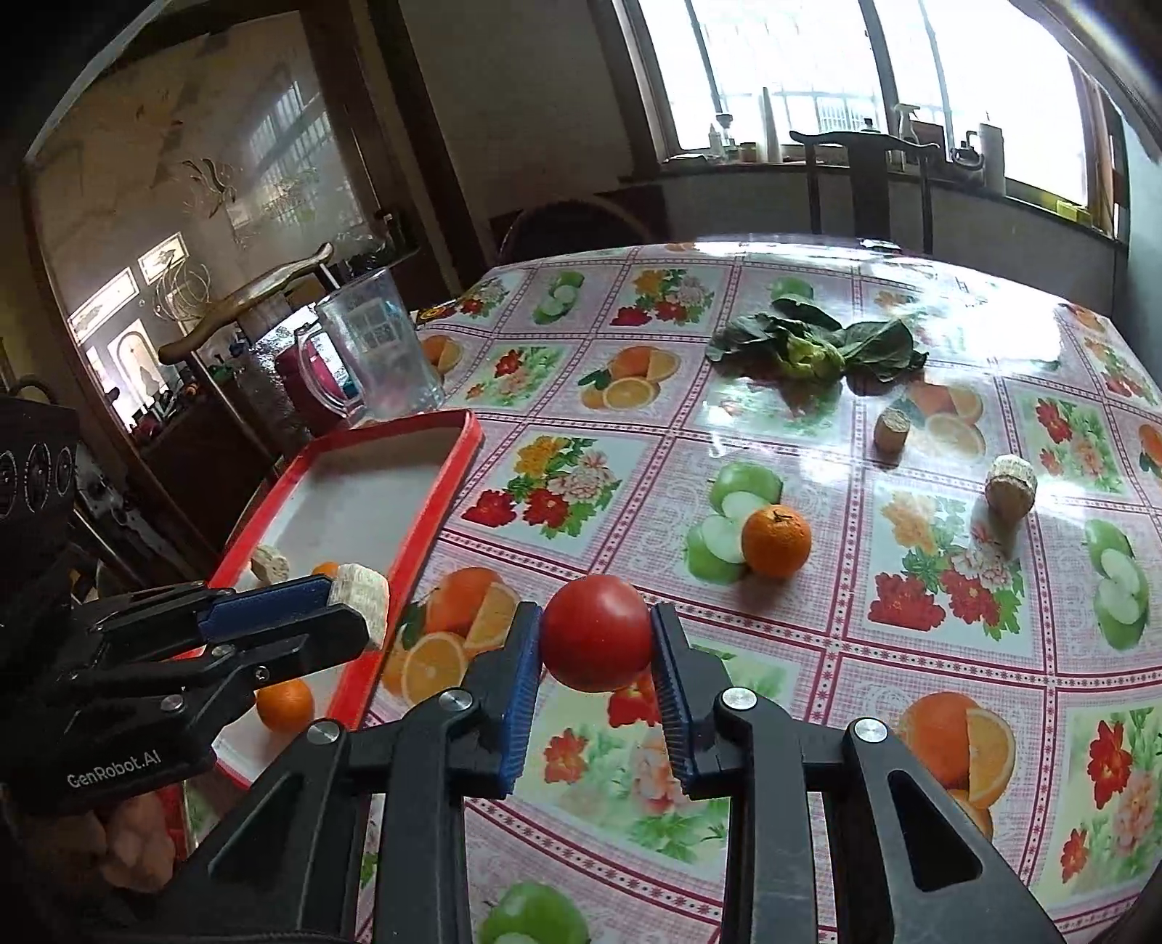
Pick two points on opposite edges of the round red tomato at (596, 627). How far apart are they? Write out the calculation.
Actual size ≈ 3.1 cm
Endpoints: (596, 575), (596, 692)
Size in the image = 692 - 575 = 117 px
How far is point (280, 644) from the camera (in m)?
0.104
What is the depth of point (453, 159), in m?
1.370
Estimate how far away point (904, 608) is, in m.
0.169
